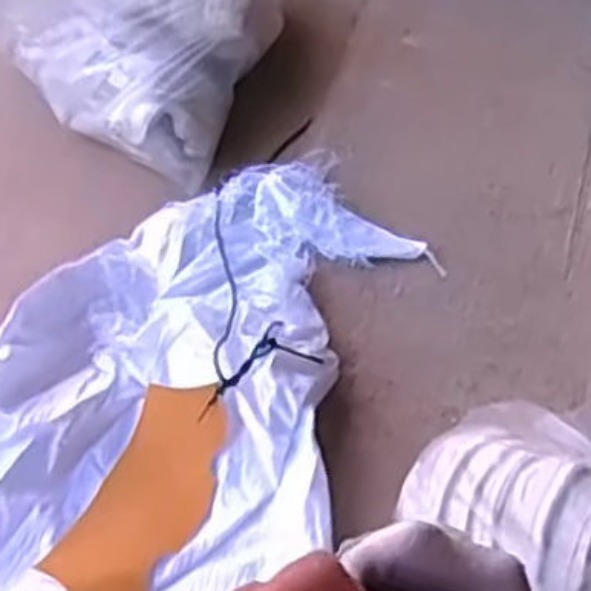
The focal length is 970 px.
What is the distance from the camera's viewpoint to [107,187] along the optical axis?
49.27 inches

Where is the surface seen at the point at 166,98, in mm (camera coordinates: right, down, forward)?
(-151, -236, 1197)

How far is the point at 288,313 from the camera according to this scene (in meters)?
1.006

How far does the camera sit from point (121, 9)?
1.223 meters

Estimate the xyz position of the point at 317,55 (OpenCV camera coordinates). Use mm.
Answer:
(39, -383, 1561)

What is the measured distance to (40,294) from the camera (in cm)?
106.1

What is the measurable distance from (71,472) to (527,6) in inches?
36.69

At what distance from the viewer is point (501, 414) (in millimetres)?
790

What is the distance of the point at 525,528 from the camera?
2.286 feet

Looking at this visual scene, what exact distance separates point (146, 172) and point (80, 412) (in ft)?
1.302

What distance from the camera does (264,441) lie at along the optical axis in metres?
0.898

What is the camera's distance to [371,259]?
1.096 m

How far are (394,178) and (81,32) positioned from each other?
0.428 m

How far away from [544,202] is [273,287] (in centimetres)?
35.1

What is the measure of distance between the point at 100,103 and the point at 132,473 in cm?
52.7

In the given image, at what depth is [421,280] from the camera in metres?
1.080

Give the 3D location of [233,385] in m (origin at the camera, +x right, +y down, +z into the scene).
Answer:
(-0.055, 0.084, 0.914)

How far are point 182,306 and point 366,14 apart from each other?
0.665 metres
